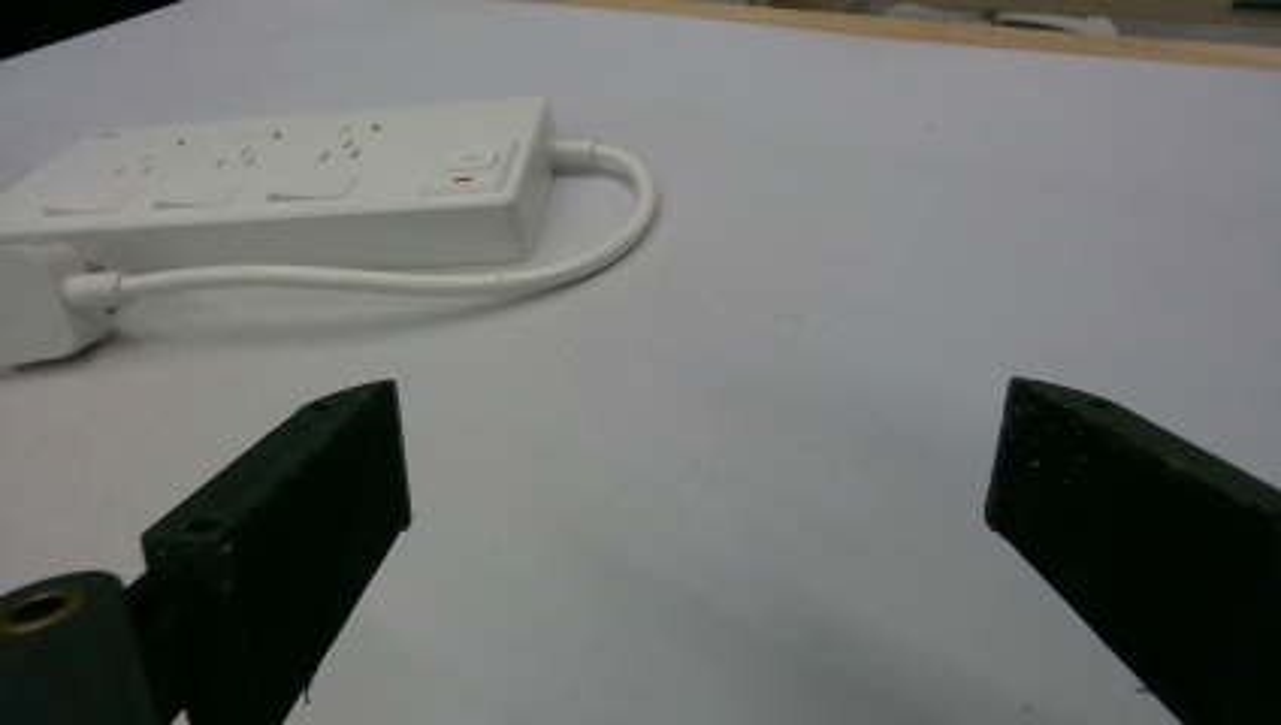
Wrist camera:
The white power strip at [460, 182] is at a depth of 8.7 inches.
